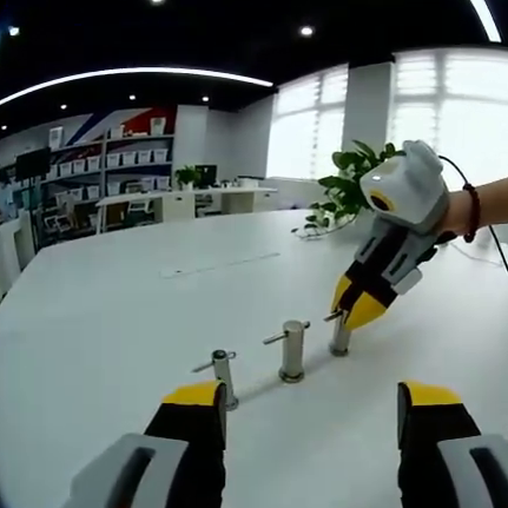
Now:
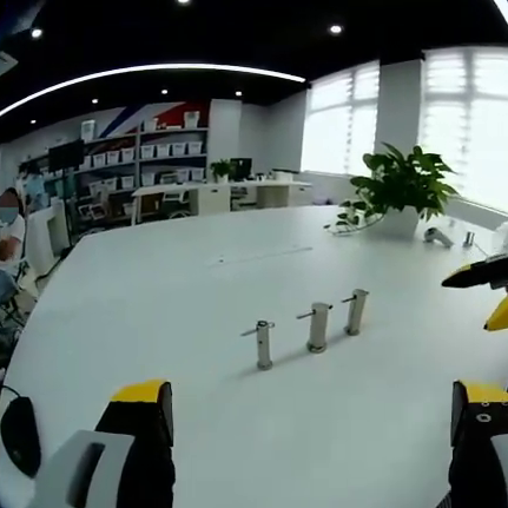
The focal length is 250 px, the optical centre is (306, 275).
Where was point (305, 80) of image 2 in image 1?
[273, 85]
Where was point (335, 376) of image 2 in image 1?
[319, 411]
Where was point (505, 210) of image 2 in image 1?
hidden
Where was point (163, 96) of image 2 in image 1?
[130, 101]
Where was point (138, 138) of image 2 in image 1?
[104, 146]
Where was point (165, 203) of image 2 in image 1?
[130, 213]
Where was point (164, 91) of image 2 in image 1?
[132, 96]
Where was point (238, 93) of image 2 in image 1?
[205, 99]
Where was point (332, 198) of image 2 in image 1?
[299, 203]
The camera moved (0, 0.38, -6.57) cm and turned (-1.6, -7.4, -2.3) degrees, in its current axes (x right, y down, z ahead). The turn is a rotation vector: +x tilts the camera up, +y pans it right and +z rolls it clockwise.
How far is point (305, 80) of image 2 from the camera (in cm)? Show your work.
Match in image 1: (273, 85)
Lens distortion: too large to triangulate
Depth by eye ≈ 367.1 cm
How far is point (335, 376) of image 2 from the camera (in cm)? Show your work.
Match in image 1: (319, 411)
Lens distortion: too large to triangulate
Depth by eye ≈ 27.6 cm
